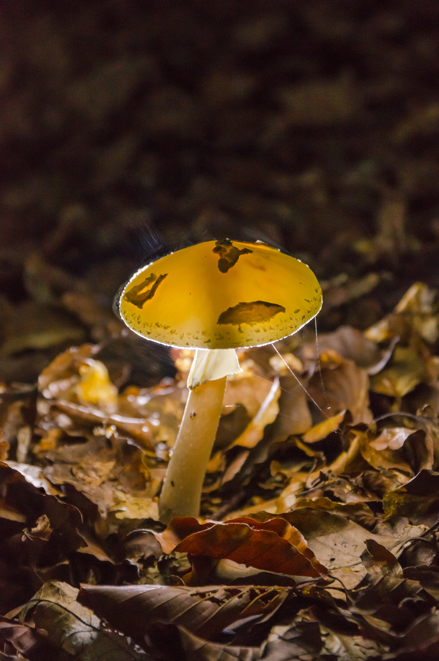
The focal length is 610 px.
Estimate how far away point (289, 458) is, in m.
0.28
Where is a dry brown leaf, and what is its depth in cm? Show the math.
Position in the image: (181, 607)
Edges: (82, 603), (282, 603)
Span in pixels = 282 − 82 = 200 px
True span ≈ 6.5 cm
Distance = focal length × true span ÷ span in pixels = 610 × 6.5 ÷ 200 = 19.8 cm
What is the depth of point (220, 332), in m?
0.21
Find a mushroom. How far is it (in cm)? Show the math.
Position in the image: (214, 328)
Edges: (160, 518), (242, 242)
Span in pixels = √((242 − 160)² + (518 − 242)²) = 288 px
True span ≈ 10.4 cm
Distance = focal length × true span ÷ span in pixels = 610 × 10.4 ÷ 288 = 22.0 cm
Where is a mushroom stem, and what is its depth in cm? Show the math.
Position in the image: (191, 451)
Edges: (167, 523), (216, 379)
Span in pixels = √((216 − 167)² + (523 − 379)²) = 152 px
True span ≈ 6.4 cm
Distance = focal length × true span ÷ span in pixels = 610 × 6.4 ÷ 152 = 25.7 cm
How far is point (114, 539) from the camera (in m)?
0.24
